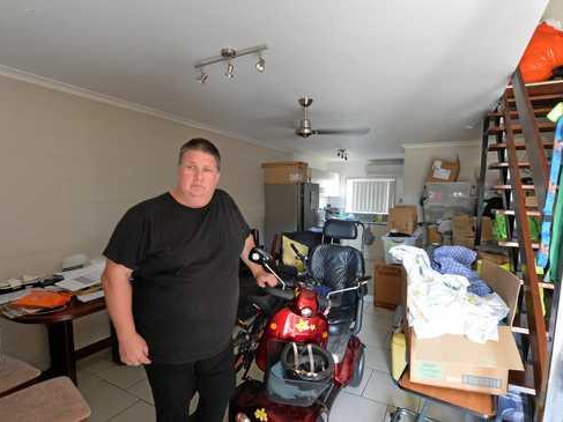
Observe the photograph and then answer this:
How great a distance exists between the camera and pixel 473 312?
1.26m

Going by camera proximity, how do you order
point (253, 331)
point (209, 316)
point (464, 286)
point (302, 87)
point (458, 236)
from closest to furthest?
1. point (209, 316)
2. point (464, 286)
3. point (253, 331)
4. point (302, 87)
5. point (458, 236)

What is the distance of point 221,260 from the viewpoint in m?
1.14

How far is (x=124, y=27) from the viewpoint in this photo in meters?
1.52

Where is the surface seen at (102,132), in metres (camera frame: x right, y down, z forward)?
(-1.63, -0.72, 2.69)

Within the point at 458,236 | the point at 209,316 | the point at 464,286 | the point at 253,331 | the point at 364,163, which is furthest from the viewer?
the point at 364,163

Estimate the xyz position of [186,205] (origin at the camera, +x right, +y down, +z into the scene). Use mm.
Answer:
(-366, -23, 1127)

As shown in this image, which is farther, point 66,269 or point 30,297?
point 66,269

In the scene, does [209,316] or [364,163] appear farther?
[364,163]

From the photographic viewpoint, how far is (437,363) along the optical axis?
3.91 feet

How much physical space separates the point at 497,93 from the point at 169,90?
278 cm

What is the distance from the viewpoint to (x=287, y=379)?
4.24 ft

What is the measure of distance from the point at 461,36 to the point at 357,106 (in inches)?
51.6

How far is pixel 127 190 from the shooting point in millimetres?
2917

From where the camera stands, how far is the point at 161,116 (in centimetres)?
316

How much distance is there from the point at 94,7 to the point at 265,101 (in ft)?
4.84

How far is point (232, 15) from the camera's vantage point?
138 cm

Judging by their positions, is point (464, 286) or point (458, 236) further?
point (458, 236)

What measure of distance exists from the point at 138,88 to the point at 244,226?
1.87 m

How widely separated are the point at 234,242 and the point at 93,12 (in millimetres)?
1308

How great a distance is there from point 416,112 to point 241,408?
2.98 metres

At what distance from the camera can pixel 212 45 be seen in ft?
5.50

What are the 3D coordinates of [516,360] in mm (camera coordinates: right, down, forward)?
(993, 629, 1114)
